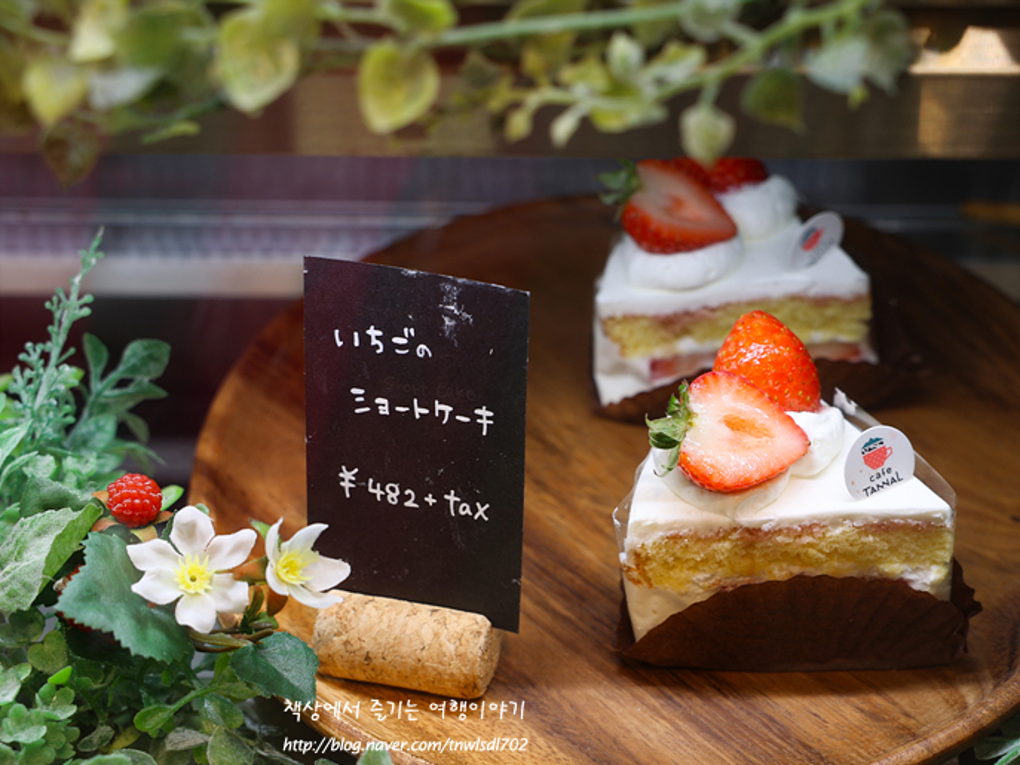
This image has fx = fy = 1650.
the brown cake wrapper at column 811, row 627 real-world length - 9.1 cm
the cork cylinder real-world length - 4.5 cm
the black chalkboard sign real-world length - 7.9 cm
